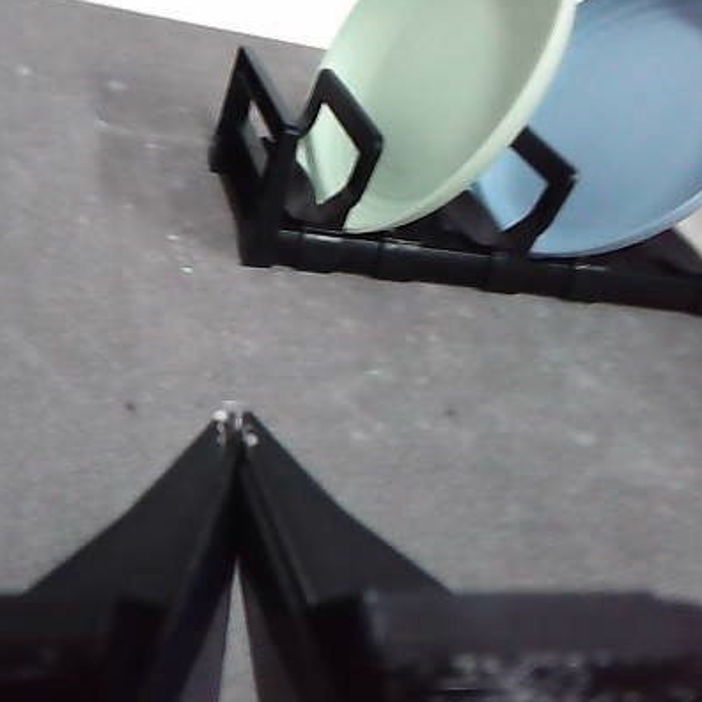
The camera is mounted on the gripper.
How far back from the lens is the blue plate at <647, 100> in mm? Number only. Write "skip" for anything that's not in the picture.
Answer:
482
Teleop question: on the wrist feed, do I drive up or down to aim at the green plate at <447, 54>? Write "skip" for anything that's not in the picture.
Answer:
up
